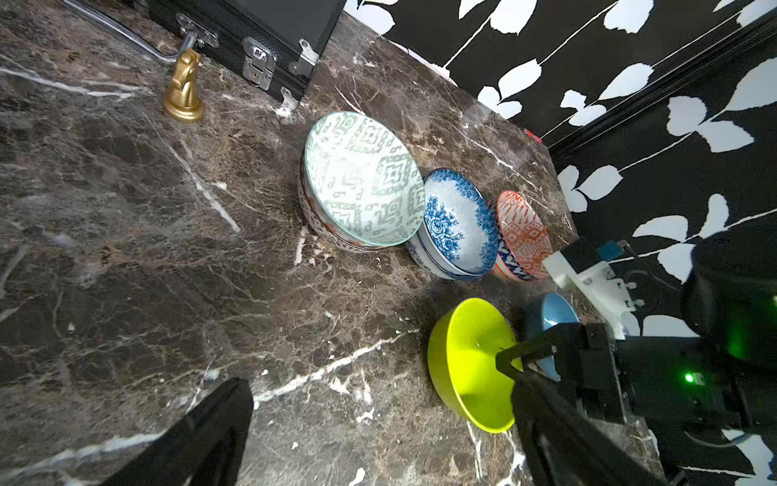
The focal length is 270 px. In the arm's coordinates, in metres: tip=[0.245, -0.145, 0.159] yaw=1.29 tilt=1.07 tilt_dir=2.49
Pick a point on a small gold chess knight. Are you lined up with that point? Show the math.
Small gold chess knight: at (182, 103)
Spot straight below the gripper: (272, 389)
Offset right in the picture ≈ -0.111 m
Offset up in the picture ≈ 0.192 m
Picture right, in the arm's axes = (cos(yaw), sin(yaw)) = (cos(1.29), sin(1.29)) = (0.277, 0.961)
Picture up, in the arm's axes = (-sin(yaw), cos(yaw)) = (-0.961, 0.277)
Move = offset right * picture right + offset up * picture up = -0.111 * (0.277, 0.961) + 0.192 * (-0.961, 0.277) = (-0.215, -0.053) m
Goal = tip + move = (0.245, -0.145) + (-0.215, -0.053) = (0.030, -0.198) m
Length of the move = sqrt((-0.215)^2 + (-0.053)^2) = 0.221 m
Lined up (within 0.02 m)? 0.221 >= 0.02, so no
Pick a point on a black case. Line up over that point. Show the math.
Black case: at (289, 27)
Spot straight below the gripper: (272, 389)
Offset right in the picture ≈ -0.053 m (measured parallel to the ground, though from here the point appears right of the landing spot)
Offset up in the picture ≈ 0.284 m
Picture right, in the arm's axes = (cos(yaw), sin(yaw)) = (cos(1.29), sin(1.29)) = (0.277, 0.961)
Picture up, in the arm's axes = (-sin(yaw), cos(yaw)) = (-0.961, 0.277)
Move = offset right * picture right + offset up * picture up = -0.053 * (0.277, 0.961) + 0.284 * (-0.961, 0.277) = (-0.288, 0.028) m
Goal = tip + move = (0.245, -0.145) + (-0.288, 0.028) = (-0.043, -0.117) m
Length of the move = sqrt((-0.288)^2 + 0.028^2) = 0.289 m
Lined up before the move (within 0.02 m)? 0.289 >= 0.02, so no
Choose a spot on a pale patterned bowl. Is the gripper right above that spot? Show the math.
Pale patterned bowl: at (362, 181)
Spot straight below the gripper: (272, 389)
Offset right in the picture ≈ 0.048 m
Offset up in the picture ≈ 0.177 m
Picture right, in the arm's axes = (cos(yaw), sin(yaw)) = (cos(1.29), sin(1.29)) = (0.277, 0.961)
Picture up, in the arm's axes = (-sin(yaw), cos(yaw)) = (-0.961, 0.277)
Move = offset right * picture right + offset up * picture up = 0.048 * (0.277, 0.961) + 0.177 * (-0.961, 0.277) = (-0.157, 0.095) m
Goal = tip + move = (0.245, -0.145) + (-0.157, 0.095) = (0.088, -0.050) m
Length of the move = sqrt((-0.157)^2 + 0.095^2) = 0.184 m
Lined up (within 0.02 m)? 0.184 >= 0.02, so no
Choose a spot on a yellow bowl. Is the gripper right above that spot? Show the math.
Yellow bowl: at (470, 333)
Spot straight below the gripper: (272, 389)
Offset right in the picture ≈ 0.198 m
Offset up in the picture ≈ 0.053 m
Picture right, in the arm's axes = (cos(yaw), sin(yaw)) = (cos(1.29), sin(1.29)) = (0.277, 0.961)
Picture up, in the arm's axes = (-sin(yaw), cos(yaw)) = (-0.961, 0.277)
Move = offset right * picture right + offset up * picture up = 0.198 * (0.277, 0.961) + 0.053 * (-0.961, 0.277) = (0.004, 0.205) m
Goal = tip + move = (0.245, -0.145) + (0.004, 0.205) = (0.249, 0.060) m
Length of the move = sqrt(0.004^2 + 0.205^2) = 0.205 m
Lined up (within 0.02 m)? 0.205 >= 0.02, so no
